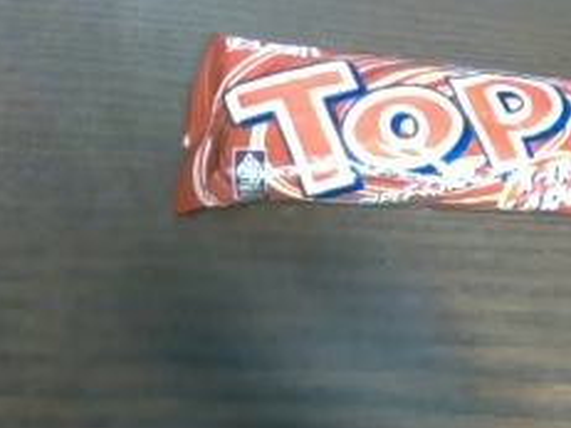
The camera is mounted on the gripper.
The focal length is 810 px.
<question>I'm trying to tell which is farther from the camera, the point at (540, 389) or the point at (23, 72).</question>
<answer>the point at (23, 72)</answer>
<question>I'm trying to tell which is farther from the camera, the point at (92, 379) or the point at (394, 11).</question>
<answer>the point at (394, 11)</answer>
<question>I'm trying to tell which is farther from the camera, the point at (169, 409) or the point at (522, 117).</question>
<answer>the point at (522, 117)</answer>
